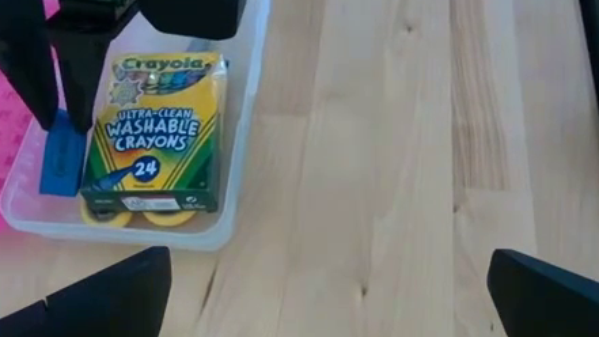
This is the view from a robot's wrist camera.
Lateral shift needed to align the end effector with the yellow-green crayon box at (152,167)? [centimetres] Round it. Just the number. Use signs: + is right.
-8

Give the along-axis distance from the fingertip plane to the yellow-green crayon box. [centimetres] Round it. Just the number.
14

